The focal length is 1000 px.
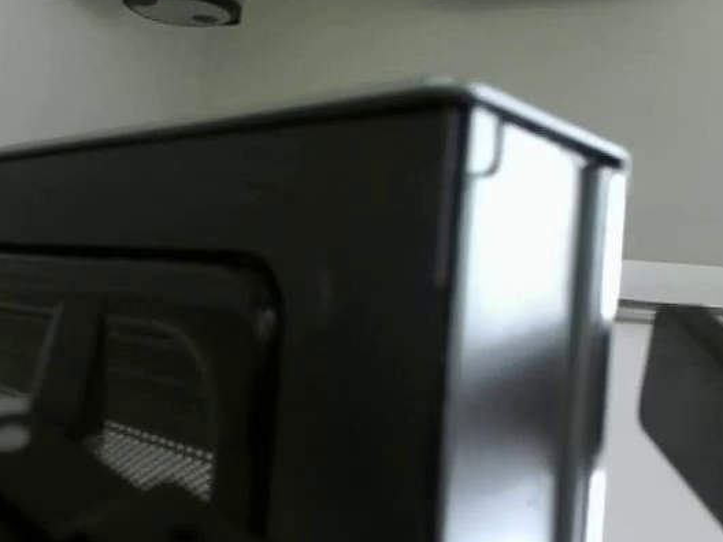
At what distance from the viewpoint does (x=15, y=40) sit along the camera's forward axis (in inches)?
39.86

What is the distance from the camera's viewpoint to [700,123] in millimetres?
1114

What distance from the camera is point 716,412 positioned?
15.0cm

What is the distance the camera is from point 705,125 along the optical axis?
1.111 m

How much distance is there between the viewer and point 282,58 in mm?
1295

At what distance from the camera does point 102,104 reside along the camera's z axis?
1.153 m

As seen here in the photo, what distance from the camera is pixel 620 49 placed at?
1146 millimetres

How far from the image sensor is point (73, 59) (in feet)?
3.607

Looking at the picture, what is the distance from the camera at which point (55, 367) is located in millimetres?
128
